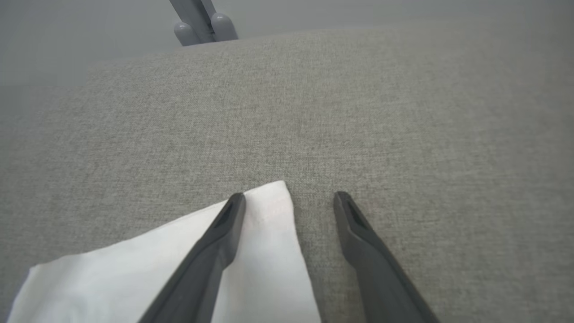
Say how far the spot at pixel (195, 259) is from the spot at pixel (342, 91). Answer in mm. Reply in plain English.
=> Roughly 108 millimeters in a straight line.
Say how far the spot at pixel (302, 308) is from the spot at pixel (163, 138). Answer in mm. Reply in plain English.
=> Roughly 112 millimeters in a straight line.
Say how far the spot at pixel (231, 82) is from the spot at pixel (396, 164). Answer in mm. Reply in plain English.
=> Roughly 108 millimeters in a straight line.
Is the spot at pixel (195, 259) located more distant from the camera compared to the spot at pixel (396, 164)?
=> nope
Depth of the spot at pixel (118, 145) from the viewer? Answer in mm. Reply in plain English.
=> I'd estimate 128 millimeters.
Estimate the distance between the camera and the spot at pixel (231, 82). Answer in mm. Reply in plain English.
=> About 139 millimeters from the camera.
